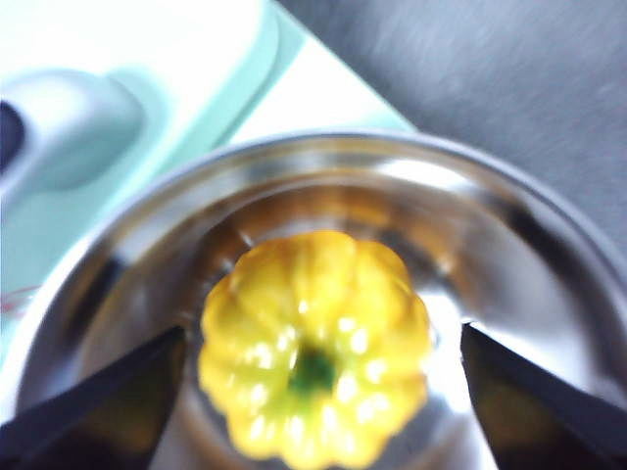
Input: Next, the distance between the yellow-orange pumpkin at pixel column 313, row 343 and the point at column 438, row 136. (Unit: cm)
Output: ~14.9 cm
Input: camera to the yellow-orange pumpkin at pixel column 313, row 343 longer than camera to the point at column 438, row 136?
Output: Nope.
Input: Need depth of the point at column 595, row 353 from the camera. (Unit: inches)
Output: 4.2 in or so.
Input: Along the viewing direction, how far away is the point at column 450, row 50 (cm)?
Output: Maybe 23.2 cm.
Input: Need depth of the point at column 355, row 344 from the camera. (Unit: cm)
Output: Looks like 13.1 cm.
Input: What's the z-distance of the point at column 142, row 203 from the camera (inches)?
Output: I'd estimate 3.8 in.
